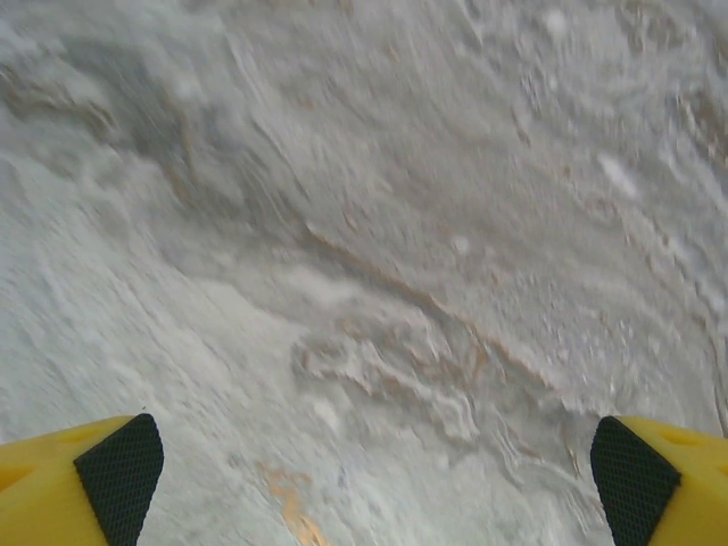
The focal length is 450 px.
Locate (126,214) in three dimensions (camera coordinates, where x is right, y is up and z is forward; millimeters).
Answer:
(-126, 31, 230)

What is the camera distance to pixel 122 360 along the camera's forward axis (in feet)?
0.706

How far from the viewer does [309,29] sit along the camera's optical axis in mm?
267

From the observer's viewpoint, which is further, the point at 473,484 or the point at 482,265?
the point at 482,265

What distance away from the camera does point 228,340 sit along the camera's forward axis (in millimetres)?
224

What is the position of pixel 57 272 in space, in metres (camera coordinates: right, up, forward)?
(-0.155, 0.001, 0.220)

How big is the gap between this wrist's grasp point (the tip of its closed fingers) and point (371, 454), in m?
0.140

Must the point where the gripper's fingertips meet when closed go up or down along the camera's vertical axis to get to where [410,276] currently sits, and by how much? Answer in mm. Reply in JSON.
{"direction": "up", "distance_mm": 33}

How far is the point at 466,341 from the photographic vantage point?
0.240 metres

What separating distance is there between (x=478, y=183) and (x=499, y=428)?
0.136 metres

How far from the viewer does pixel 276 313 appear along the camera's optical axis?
23.0cm

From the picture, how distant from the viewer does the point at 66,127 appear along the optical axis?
23.5cm

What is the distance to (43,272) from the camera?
0.717 feet

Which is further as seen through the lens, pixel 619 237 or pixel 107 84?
pixel 619 237

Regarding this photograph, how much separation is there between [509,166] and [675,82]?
0.141 m

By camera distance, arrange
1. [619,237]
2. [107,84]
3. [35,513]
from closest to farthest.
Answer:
[35,513], [107,84], [619,237]

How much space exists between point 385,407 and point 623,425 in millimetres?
155

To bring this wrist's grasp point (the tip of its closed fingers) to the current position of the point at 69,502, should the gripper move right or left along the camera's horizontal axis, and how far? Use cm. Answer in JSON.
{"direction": "left", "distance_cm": 4.7}

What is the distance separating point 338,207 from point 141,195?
0.340ft

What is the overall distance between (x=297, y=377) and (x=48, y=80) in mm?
209

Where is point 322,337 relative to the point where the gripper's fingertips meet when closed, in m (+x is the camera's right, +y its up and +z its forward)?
(-0.026, 0.002, 0.137)

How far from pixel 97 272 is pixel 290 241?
9.7cm

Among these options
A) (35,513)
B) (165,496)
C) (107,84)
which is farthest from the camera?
(107,84)

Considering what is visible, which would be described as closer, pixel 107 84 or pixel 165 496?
pixel 165 496

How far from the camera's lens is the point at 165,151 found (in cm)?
24.0

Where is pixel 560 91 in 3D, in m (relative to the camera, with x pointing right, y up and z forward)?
(0.121, 0.116, 0.282)

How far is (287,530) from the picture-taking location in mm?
209
